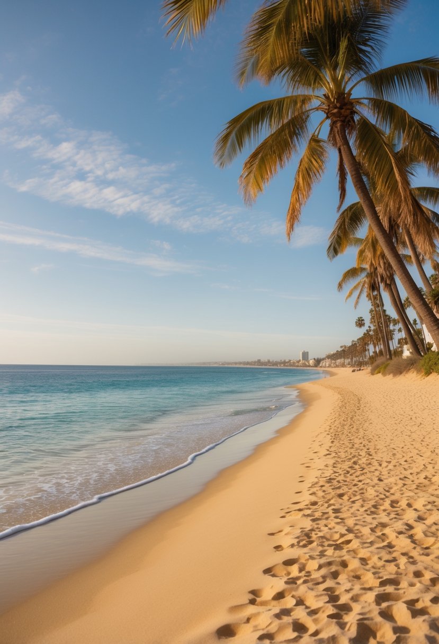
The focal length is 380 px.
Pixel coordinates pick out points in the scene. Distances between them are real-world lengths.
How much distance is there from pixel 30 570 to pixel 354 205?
18696 mm

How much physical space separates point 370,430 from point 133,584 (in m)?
8.48

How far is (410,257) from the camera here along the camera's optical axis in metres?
29.3

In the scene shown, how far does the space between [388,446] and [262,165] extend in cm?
719

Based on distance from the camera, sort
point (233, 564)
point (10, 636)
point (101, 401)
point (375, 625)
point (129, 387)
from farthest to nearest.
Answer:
point (129, 387) → point (101, 401) → point (233, 564) → point (10, 636) → point (375, 625)

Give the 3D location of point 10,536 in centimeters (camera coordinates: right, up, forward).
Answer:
(-283, -291, 521)

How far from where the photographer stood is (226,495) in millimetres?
6570

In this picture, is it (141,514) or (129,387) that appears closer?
(141,514)

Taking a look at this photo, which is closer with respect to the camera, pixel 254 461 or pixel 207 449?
pixel 254 461

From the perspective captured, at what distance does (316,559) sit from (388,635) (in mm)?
1105

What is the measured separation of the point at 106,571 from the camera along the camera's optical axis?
4.13 m

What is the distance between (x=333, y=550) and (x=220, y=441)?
28.7ft

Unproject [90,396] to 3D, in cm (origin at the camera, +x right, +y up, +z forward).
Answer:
(-1144, -664, 3400)

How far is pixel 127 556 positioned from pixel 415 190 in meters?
21.5

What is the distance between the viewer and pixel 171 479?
8062mm

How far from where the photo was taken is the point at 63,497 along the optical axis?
271 inches

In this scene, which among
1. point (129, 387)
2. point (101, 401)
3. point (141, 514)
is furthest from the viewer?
point (129, 387)

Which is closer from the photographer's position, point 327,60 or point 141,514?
point 141,514

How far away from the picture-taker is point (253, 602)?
295 centimetres

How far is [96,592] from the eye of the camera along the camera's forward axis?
3.68m

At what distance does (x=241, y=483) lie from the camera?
23.9ft

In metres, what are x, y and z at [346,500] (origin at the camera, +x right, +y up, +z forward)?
(1.67, -2.35, 5.05)

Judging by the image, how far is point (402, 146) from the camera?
1518 cm
